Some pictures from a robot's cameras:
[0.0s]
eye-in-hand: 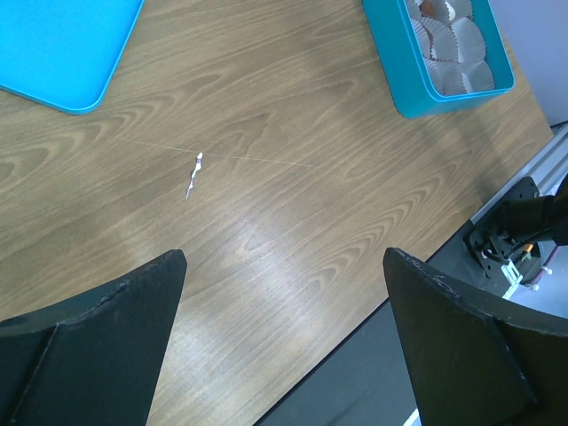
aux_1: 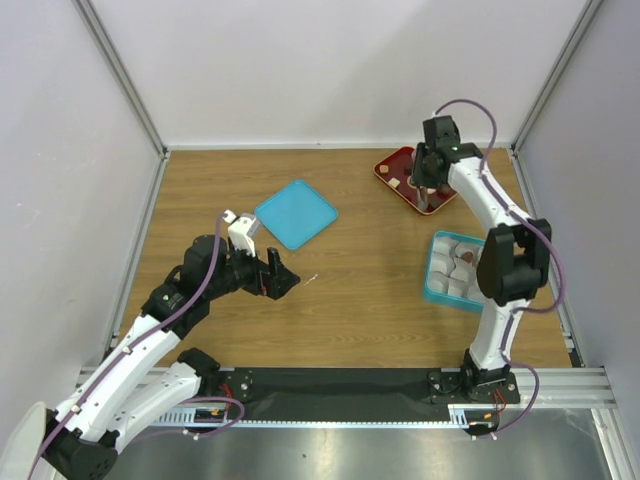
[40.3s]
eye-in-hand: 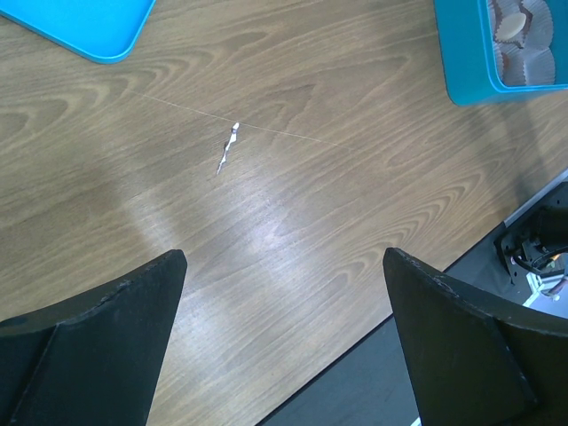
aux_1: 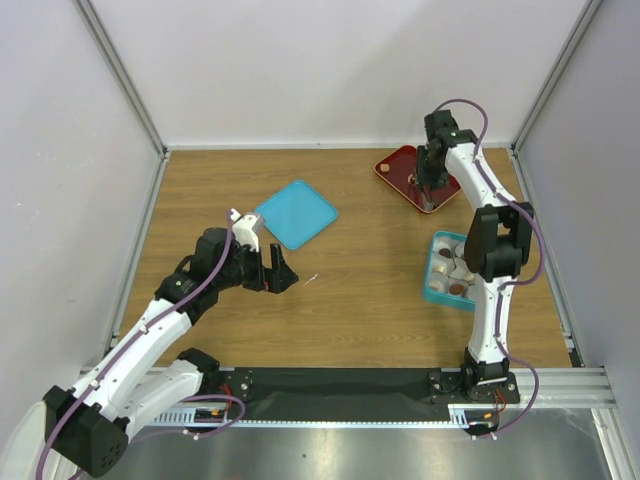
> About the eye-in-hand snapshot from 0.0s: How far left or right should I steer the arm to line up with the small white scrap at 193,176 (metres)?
0.088 metres left
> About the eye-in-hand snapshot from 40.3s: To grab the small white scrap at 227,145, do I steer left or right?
left
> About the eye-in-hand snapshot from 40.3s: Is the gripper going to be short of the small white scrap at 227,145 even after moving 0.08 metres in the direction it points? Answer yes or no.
yes
